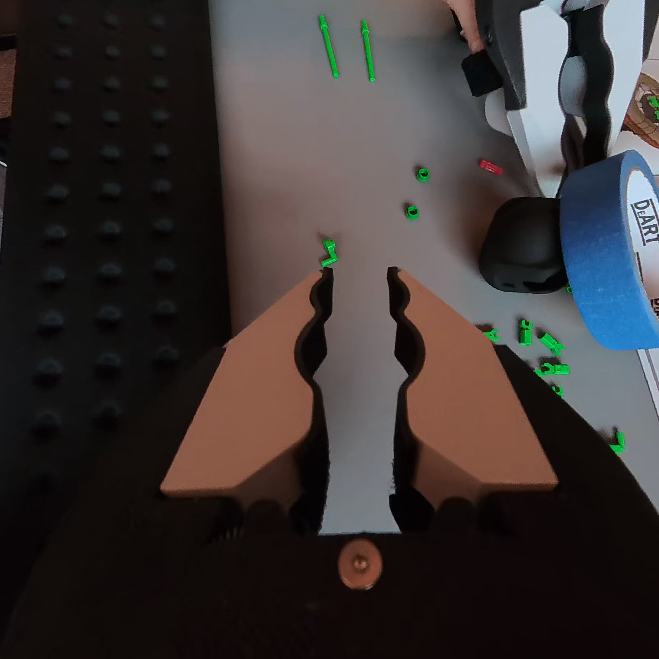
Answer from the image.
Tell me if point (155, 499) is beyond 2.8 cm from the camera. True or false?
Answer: True.
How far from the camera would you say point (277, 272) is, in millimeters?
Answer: 210 mm.
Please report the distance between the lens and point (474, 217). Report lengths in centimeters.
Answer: 21.8 cm.
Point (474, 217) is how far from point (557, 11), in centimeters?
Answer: 11.5 cm.
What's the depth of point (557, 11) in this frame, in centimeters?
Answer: 17.8 cm.
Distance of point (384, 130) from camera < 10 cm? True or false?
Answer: False.
